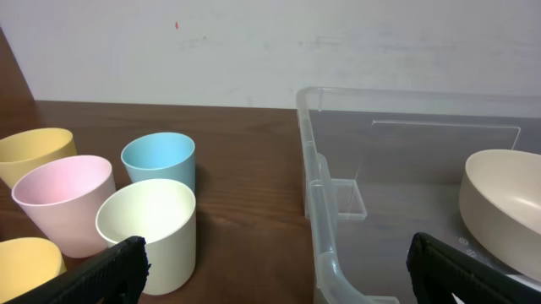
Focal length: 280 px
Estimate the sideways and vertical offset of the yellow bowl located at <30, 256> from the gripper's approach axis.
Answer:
left 17.7 centimeters, down 8.4 centimeters
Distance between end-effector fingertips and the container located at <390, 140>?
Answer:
30.1 centimeters
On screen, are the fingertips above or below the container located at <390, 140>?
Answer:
below
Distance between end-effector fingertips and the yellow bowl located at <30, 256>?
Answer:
21.0 centimeters
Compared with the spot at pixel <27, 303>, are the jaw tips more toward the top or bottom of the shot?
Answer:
top
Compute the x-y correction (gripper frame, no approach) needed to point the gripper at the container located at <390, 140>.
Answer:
right 15.1 centimeters, down 6.8 centimeters
